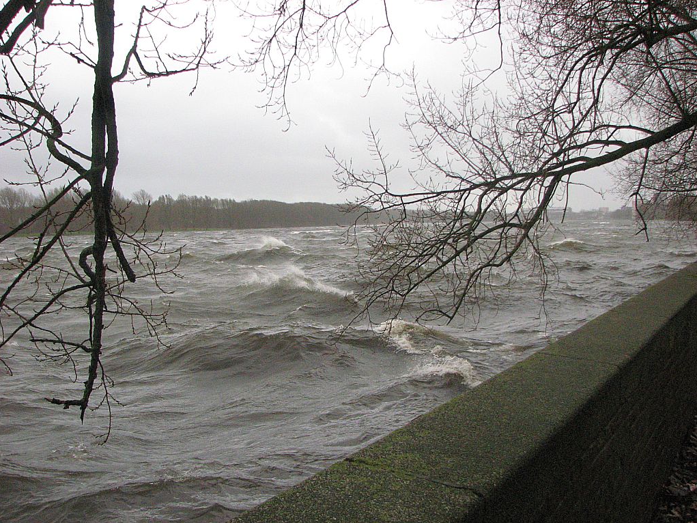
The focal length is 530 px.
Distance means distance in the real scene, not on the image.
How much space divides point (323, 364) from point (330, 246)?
1131 inches

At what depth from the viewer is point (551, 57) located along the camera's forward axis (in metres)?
5.95

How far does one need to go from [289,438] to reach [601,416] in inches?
148

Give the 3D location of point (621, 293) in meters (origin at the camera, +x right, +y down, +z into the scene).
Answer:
(8.00, 0.95, 15.47)

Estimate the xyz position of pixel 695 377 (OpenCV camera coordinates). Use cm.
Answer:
(366, 123, 557)

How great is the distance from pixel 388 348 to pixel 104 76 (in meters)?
7.85

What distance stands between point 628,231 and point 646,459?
60.0 metres

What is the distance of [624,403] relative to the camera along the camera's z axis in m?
3.05

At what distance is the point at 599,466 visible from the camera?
272cm

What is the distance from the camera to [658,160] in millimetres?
8058

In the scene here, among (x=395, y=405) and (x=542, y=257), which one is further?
(x=395, y=405)

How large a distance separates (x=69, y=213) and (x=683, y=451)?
598 centimetres

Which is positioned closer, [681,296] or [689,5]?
[681,296]

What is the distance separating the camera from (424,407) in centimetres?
651

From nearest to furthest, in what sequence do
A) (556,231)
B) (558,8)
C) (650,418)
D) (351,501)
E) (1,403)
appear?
(351,501)
(650,418)
(556,231)
(558,8)
(1,403)

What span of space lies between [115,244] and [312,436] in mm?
4008

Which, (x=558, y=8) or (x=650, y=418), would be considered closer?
(x=650, y=418)

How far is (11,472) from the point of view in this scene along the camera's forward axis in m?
5.15

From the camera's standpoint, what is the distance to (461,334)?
417 inches

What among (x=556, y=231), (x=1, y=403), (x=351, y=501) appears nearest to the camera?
(x=351, y=501)

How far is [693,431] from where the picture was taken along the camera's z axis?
5749mm

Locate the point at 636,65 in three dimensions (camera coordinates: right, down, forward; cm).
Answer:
(393, -268, 721)

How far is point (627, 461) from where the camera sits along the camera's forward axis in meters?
3.28
